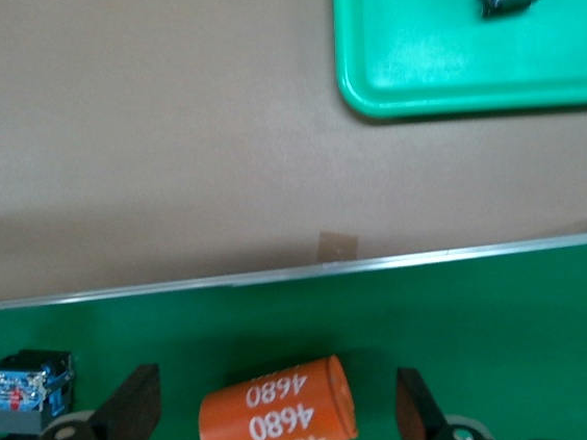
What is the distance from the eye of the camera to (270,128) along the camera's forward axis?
0.30 metres

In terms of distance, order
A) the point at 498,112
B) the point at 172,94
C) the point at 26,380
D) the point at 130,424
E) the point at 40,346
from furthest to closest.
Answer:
the point at 172,94
the point at 498,112
the point at 40,346
the point at 26,380
the point at 130,424

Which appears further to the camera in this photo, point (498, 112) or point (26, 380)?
point (498, 112)

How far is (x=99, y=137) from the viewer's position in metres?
0.31

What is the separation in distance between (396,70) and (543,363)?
8.39 inches

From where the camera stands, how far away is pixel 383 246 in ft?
0.98

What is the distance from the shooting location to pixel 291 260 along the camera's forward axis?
30.5 centimetres

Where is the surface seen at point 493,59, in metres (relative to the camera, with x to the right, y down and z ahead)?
(0.141, -0.113, 0.279)

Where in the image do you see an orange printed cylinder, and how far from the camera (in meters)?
(279, 415), 0.192 meters

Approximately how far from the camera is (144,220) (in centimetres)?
31.4

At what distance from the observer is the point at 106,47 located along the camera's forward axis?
1.000 ft

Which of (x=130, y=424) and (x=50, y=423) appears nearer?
(x=130, y=424)

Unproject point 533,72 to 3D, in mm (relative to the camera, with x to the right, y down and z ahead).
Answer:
(169, -104, 277)

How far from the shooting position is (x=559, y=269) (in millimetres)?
222

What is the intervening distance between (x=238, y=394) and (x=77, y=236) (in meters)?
0.20

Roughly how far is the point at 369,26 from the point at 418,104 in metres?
0.07

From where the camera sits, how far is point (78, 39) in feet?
1.00

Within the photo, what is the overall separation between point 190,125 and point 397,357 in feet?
0.71
